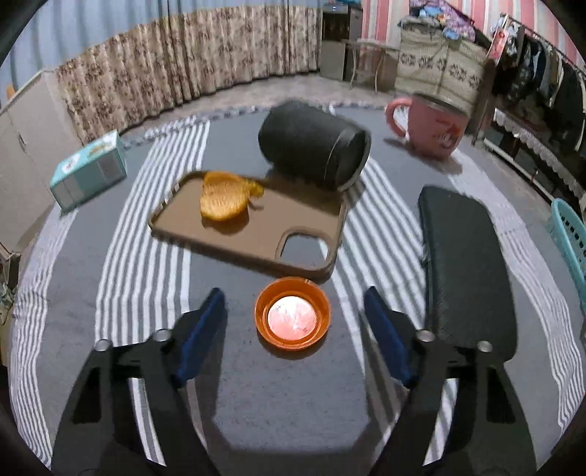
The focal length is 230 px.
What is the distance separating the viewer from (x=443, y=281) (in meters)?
0.116

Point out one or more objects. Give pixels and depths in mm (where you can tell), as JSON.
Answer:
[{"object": "teal box", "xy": [90, 170]}, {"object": "orange peel", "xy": [223, 196], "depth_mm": 163}, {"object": "black case", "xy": [465, 264], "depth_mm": 122}, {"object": "pink mug", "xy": [430, 125], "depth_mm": 199}, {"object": "brown phone case", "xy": [253, 223], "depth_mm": 163}, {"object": "black cylinder", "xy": [315, 145], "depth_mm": 150}]

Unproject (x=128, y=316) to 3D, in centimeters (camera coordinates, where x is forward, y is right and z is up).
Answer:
(11.5, -11.1, -5.7)

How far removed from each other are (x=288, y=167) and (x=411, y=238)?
4.40 inches

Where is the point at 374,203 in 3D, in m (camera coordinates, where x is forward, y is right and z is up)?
(0.181, 0.068, 0.025)

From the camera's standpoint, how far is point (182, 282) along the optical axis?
0.135 meters

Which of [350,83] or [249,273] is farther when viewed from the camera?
[350,83]

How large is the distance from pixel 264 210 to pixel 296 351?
0.104 metres

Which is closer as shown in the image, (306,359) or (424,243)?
(306,359)

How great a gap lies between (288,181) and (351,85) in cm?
255.3

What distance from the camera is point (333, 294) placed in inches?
5.17

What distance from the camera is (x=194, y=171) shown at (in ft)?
0.646

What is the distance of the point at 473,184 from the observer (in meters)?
0.206

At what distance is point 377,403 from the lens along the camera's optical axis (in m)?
0.088

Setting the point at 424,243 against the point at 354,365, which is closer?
the point at 354,365

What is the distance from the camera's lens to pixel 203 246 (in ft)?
0.484

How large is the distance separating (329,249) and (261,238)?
0.047m

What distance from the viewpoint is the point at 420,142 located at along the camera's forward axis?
0.226m
